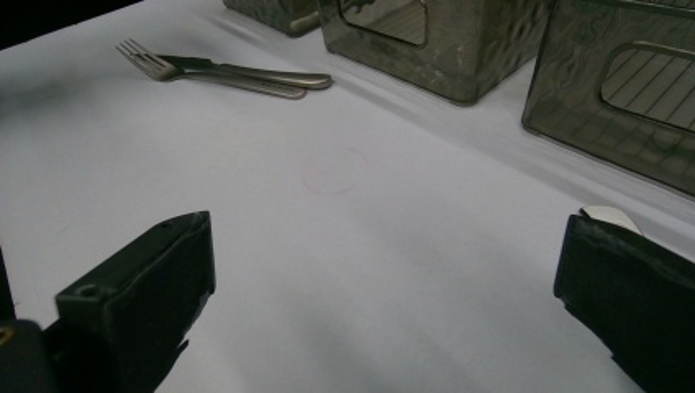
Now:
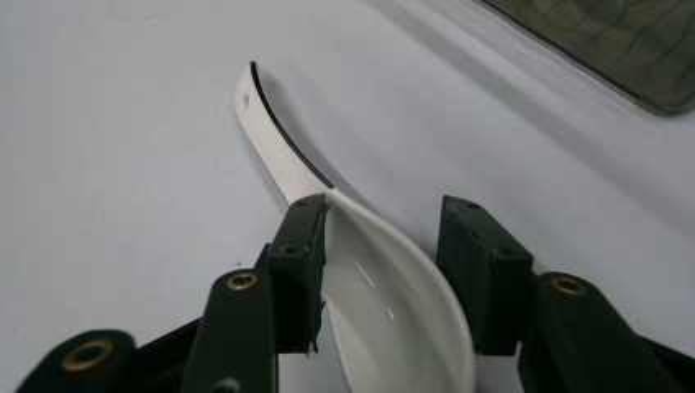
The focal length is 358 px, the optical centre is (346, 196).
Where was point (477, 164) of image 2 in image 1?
out of view
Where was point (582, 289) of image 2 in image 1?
on the gripper
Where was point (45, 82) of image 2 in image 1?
[258, 244]
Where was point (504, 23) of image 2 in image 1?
[677, 193]
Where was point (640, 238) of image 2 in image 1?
out of view
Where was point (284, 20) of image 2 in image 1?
[469, 191]
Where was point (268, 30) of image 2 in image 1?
[457, 199]
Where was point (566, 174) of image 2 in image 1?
out of view
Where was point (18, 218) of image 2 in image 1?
[254, 379]
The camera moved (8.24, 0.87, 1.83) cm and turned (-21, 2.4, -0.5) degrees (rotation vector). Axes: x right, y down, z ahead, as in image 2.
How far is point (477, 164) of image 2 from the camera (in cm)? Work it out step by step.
Same point in image 1: out of view, so can't triangulate
Depth ≈ 11.8 cm
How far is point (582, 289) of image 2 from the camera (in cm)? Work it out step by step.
Same point in image 1: it moves with the camera, so can't triangulate
Depth ≈ 6.2 cm
